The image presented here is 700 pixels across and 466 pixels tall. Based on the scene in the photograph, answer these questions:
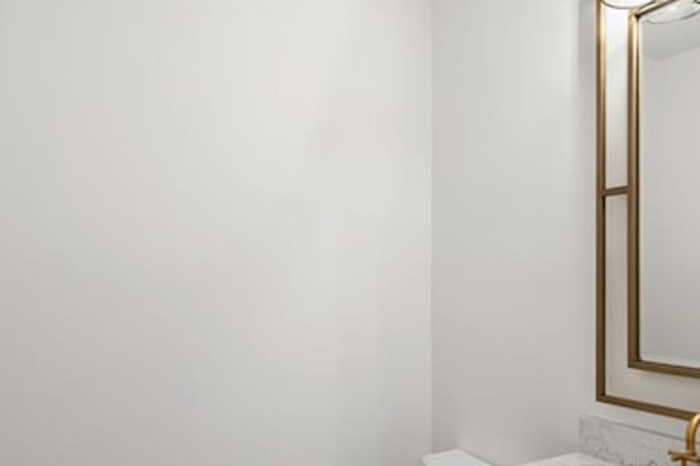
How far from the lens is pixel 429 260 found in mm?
2355

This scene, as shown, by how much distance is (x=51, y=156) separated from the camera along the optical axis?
184cm

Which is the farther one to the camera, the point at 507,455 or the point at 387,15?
the point at 387,15

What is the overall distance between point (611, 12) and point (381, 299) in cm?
125

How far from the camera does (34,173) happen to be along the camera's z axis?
1813 millimetres

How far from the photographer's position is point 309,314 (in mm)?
2128

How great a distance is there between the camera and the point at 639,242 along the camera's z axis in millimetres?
1447

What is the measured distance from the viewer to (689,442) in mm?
1125

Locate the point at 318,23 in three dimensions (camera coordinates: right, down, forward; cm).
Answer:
(-10, -76, 221)

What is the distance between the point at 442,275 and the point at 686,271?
1041mm

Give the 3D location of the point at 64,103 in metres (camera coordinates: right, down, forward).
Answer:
(-0.81, -0.37, 1.86)

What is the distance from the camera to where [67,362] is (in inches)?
71.4

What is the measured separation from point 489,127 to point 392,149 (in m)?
0.43

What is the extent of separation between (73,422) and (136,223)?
61 centimetres

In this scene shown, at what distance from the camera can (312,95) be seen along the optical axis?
2190mm

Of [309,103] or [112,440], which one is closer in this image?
[112,440]

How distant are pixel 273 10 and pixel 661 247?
59.8 inches

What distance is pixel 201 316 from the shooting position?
1980 mm

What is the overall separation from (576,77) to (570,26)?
16 cm

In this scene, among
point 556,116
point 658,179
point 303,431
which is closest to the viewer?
point 658,179

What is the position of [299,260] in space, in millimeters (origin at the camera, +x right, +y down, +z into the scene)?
(-167, 103, 2130)

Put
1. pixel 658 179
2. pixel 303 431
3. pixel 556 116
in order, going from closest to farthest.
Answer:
1. pixel 658 179
2. pixel 556 116
3. pixel 303 431

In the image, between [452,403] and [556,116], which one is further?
[452,403]
